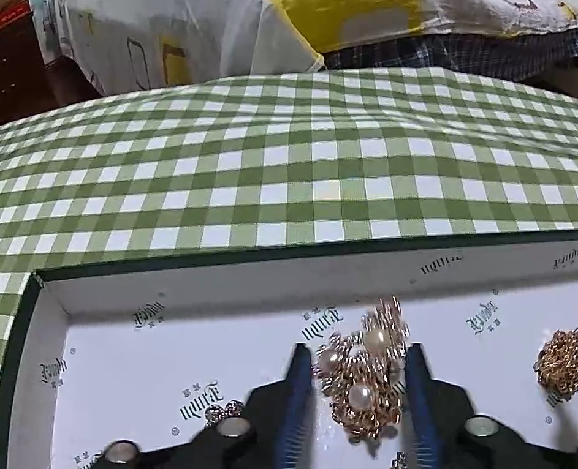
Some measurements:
Measured from the camera, the point at (71, 218) is 8.3 inches away.
The Euclidean distance from the white tray located at (236, 283) to the point at (71, 218) measures 5.4 inches.
The depth of the white tray located at (236, 283) is 5.8 inches.
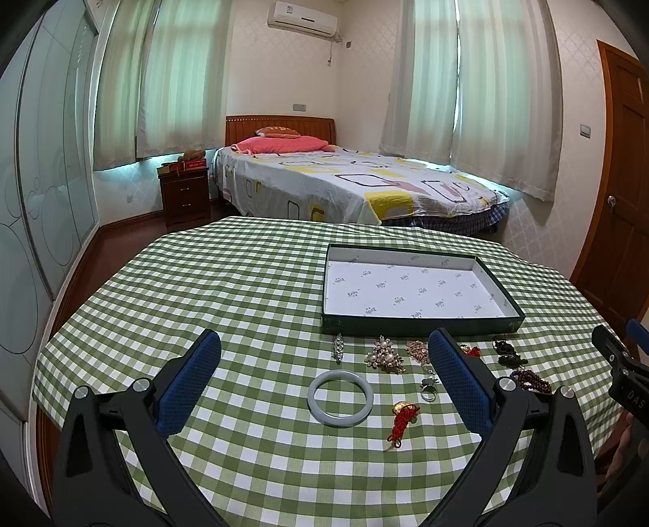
Measured from the camera, the tray located at (422, 326) is 12.1 inches away.
The Euclidean distance from the point at (129, 143) to the tray located at (422, 326) measures 98.2 inches.
The depth of the point at (299, 409) is 8.7 inches.
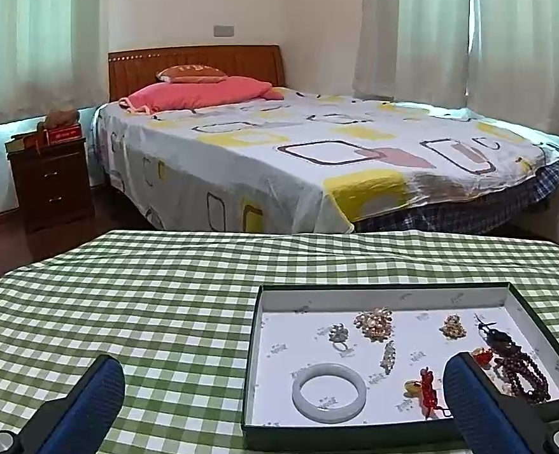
Measured from the camera, the point at (423, 435) is 10.7 inches away.
The Euclidean distance from the dark green tray located at (349, 440) to the point at (447, 205) measures 31.3 inches.
The depth of the dark green tray located at (349, 440) is 10.8 inches.
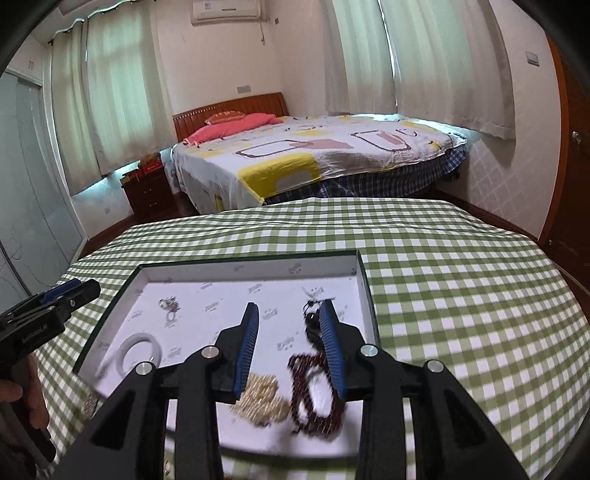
Measured from the camera, the point at (251, 103) is 87.7 inches away.
The Euclidean distance from the tassel located at (317, 391) to the green checked cloth located at (461, 281) measures 8.7 inches.
The depth of the tassel located at (317, 391) is 6.2 inches.
